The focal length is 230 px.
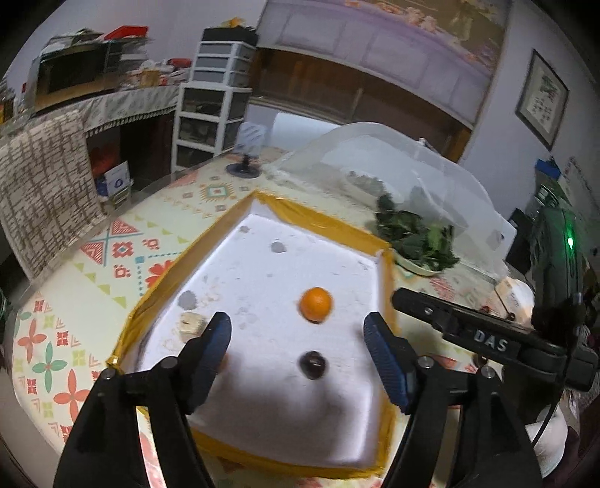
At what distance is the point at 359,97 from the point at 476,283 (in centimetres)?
137.3

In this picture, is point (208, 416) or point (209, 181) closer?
point (208, 416)

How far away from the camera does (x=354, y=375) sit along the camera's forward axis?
21.0cm

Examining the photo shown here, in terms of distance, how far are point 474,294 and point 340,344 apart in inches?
15.43

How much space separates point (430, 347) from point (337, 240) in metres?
0.219

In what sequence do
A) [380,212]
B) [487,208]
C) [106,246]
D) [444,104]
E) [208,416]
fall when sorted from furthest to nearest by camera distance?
[444,104] > [487,208] > [380,212] > [106,246] > [208,416]

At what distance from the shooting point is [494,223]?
46.3cm

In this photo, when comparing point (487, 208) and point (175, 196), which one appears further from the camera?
point (487, 208)

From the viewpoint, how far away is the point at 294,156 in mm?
497

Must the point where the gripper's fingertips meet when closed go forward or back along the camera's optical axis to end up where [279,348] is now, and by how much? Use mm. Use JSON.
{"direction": "forward", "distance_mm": 82}

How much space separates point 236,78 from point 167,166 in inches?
30.62

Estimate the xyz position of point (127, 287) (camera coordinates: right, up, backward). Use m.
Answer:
(-0.193, -0.037, -0.206)

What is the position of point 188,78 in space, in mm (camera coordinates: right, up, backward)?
(-716, 1147, -1049)

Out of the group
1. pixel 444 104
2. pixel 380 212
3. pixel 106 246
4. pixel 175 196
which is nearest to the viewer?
pixel 106 246

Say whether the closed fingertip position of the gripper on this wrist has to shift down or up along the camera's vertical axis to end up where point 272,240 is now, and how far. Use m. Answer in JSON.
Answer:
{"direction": "up", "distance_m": 0.056}

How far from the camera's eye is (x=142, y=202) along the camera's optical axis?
319 mm

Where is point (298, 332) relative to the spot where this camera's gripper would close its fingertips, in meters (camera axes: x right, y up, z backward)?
(0.001, -0.047, -0.103)

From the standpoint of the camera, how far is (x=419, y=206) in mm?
505

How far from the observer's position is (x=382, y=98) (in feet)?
3.913

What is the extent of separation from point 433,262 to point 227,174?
0.462 metres

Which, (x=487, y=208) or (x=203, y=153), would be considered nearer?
(x=487, y=208)

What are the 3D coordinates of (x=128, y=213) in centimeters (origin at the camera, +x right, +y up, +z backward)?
(-26.9, 6.5, -29.0)

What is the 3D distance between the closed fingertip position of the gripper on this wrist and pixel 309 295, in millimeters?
110

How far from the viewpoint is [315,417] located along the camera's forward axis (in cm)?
16.7

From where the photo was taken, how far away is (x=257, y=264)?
0.290 metres

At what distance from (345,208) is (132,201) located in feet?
1.406

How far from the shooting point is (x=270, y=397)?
17.3 centimetres
